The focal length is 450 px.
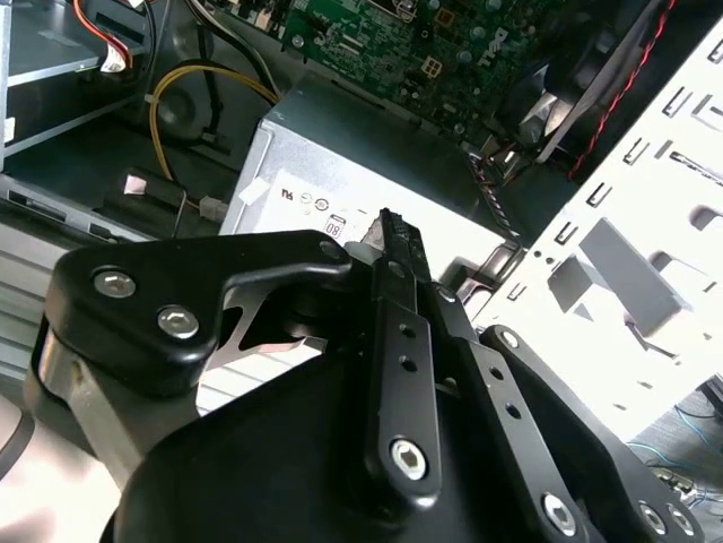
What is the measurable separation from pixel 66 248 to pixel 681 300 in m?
0.347

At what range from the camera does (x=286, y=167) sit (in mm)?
209

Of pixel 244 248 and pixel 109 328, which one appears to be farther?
pixel 244 248

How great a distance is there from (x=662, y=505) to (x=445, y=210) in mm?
156

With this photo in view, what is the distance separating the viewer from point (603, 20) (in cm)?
20.8

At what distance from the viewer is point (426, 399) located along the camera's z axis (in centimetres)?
7.6

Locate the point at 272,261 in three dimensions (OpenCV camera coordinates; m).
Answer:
(-0.019, -0.001, 0.099)

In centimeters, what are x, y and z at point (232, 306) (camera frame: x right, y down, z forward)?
(-2.6, 0.8, 9.2)

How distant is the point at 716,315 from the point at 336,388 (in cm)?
50.3

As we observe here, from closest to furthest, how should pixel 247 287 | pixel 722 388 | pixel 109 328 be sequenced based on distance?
pixel 109 328, pixel 247 287, pixel 722 388

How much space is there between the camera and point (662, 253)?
39.3 centimetres

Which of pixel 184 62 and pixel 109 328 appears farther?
pixel 184 62

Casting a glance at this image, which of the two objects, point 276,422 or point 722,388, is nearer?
point 276,422

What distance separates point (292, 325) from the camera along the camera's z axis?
113mm

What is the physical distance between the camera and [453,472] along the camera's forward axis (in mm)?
74

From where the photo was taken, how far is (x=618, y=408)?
1.675ft

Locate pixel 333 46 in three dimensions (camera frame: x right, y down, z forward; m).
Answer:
(-0.018, -0.153, 0.309)

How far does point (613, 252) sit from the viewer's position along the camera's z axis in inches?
13.28

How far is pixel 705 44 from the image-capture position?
163 millimetres

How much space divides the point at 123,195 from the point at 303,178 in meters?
0.091

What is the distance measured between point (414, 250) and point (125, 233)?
154mm

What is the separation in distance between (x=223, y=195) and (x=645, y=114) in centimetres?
26.5

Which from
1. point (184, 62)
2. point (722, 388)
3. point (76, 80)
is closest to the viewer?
point (76, 80)
